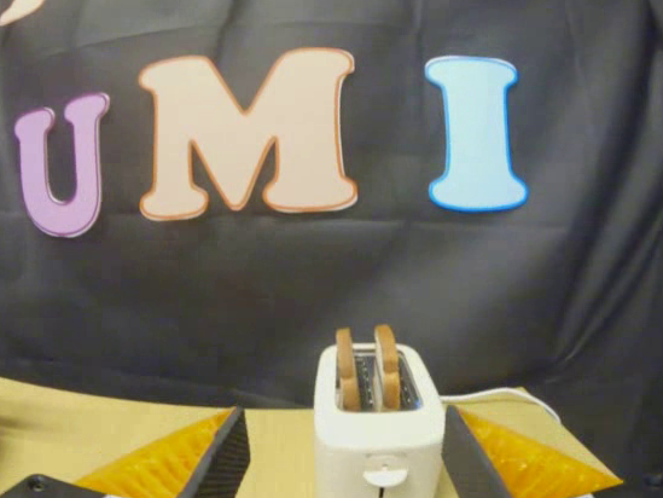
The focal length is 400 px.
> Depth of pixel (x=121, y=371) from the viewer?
approx. 0.673 metres
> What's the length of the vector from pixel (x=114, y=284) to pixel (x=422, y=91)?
approx. 0.684 metres
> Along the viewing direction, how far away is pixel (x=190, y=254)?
approx. 0.644 metres
